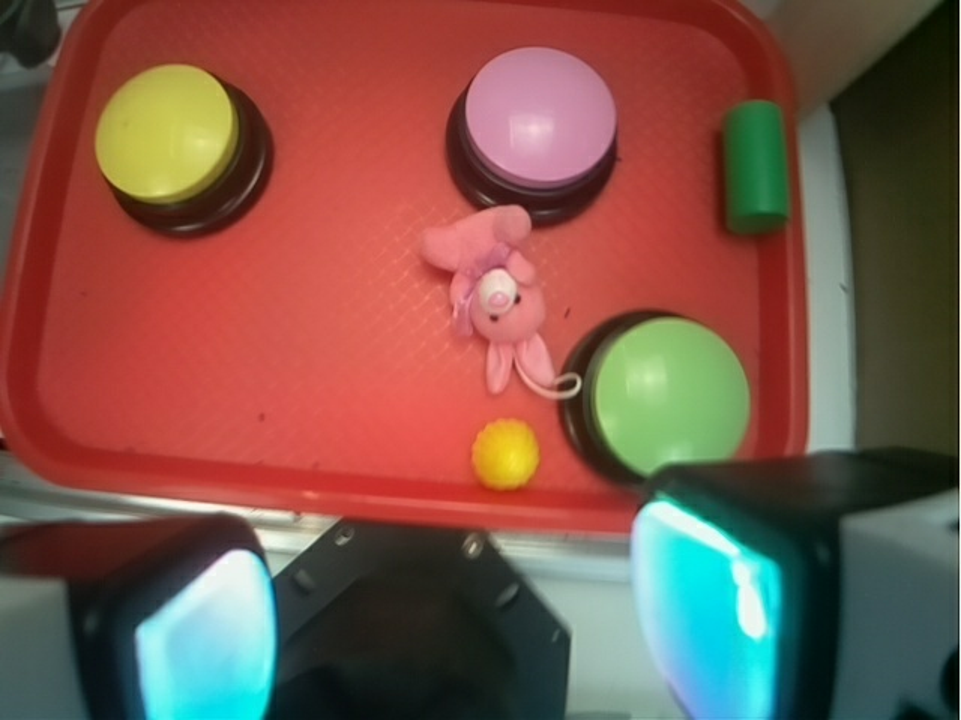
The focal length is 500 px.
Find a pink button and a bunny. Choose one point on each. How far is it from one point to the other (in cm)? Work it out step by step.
Pink button: pixel (536, 123), depth ≈ 25.4 cm
Bunny: pixel (494, 293), depth ≈ 25.2 cm
Offset in the image plane ≈ 9.2 cm
Depth offset = 25.4 - 25.2 = 0.2 cm
Distance = √(offset in the image plane² + depth offset²) = √(9.2² + 0.2²) = 9.2 cm
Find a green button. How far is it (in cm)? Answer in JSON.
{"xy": [667, 392], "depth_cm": 23.3}
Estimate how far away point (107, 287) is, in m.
0.278
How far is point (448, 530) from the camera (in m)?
0.257
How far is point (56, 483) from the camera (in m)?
0.254
